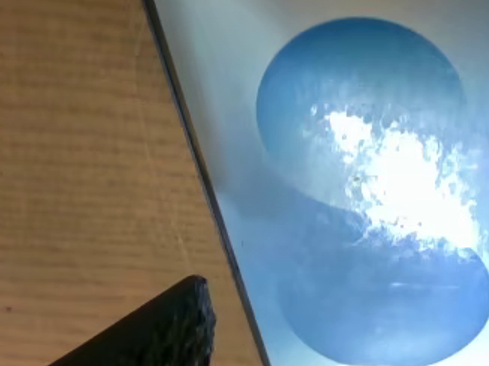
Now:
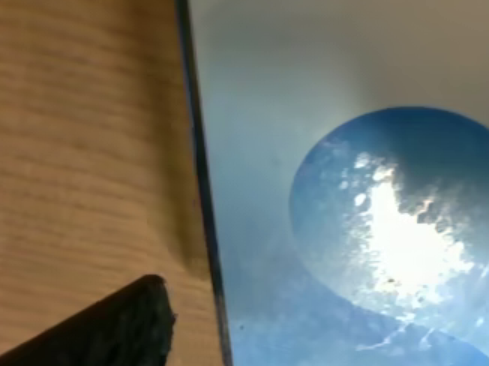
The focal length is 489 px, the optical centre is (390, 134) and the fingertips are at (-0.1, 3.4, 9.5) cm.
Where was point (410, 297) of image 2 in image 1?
[376, 192]
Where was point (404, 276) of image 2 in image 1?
[366, 173]
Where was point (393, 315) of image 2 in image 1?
[365, 211]
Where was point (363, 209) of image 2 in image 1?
[319, 117]
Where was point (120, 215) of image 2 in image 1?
[120, 167]
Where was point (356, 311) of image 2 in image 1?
[333, 212]
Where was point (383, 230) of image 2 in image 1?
[339, 133]
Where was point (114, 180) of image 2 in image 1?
[109, 137]
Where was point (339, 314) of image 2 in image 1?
[320, 217]
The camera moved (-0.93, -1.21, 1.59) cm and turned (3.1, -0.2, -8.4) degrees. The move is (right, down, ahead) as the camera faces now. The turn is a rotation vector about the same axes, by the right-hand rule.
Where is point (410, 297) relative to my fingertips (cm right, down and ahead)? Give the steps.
Match in image 1: (376, 192)
Lens distortion: small
With the camera's turn undone = (376, 192) rotated by (-3.1, 0.2, 8.4) degrees = (367, 216)
Disparity in y = 216 - 297 = -81 px
Pixels from centre = 216 - 134 = 82 px
Depth = (focal length * move down - pixels from centre * move ahead) / disparity = (489 * (-1.21) - 82 * 1.59) / (-81) = (-591.69 - 130.38) / (-81) = -722.07 / (-81) = 8.9 cm
Right of the camera = (x - centre x) * depth / focal length = (410 - 390) * 8.9 / 489 = 0.4 cm
Down from the camera = (y - centre y) * depth / focal length = (297 - 134) * 8.9 / 489 = 3.0 cm
From the fingertips = (right, down, depth) - fingertips = (0.4, 3.0, 8.9) - (-0.1, 3.4, 9.5) = (0.5, -0.4, -0.6) cm
Between the fingers? yes
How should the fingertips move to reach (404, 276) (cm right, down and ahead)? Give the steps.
Match in image 1: (366, 173)
Lens distortion: small
With the camera's turn undone = (366, 173) rotated by (-3.1, 0.2, 8.4) degrees = (360, 196)
Disparity in y = 196 - 276 = -80 px
Pixels from centre = 196 - 134 = 62 px
Depth = (focal length * move down - pixels from centre * move ahead) / disparity = (489 * (-1.21) - 62 * 1.59) / (-80) = (-591.69 - 98.58) / (-80) = -690.27 / (-80) = 8.6 cm
Right of the camera = (x - centre x) * depth / focal length = (404 - 390) * 8.6 / 489 = 0.2 cm
Down from the camera = (y - centre y) * depth / focal length = (276 - 134) * 8.6 / 489 = 2.5 cm
From the fingertips = (right, down, depth) - fingertips = (0.2, 2.5, 8.6) - (-0.1, 3.4, 9.5) = (0.3, -0.9, -0.9) cm
Between the fingers? maybe
